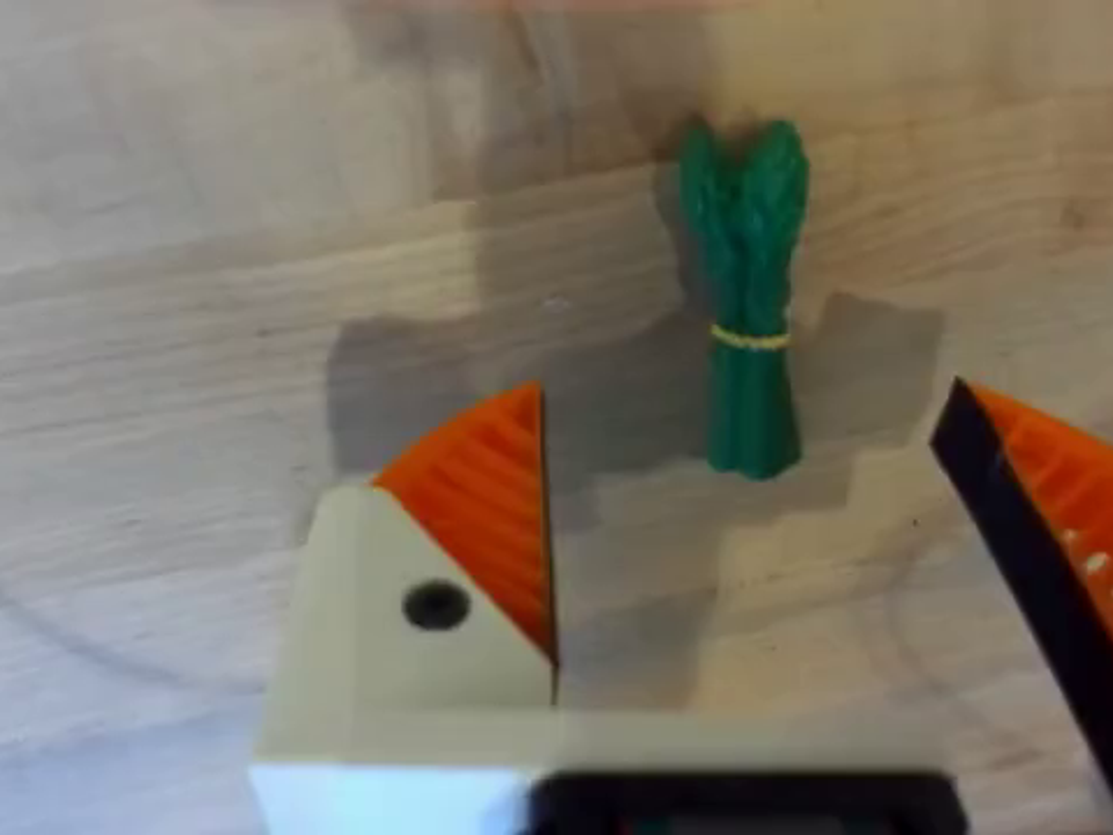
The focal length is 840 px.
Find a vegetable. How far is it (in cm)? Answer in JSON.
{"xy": [740, 295], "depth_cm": 22.4}
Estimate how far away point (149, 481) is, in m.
0.237
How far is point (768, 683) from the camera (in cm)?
30.6
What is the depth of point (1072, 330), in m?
0.268
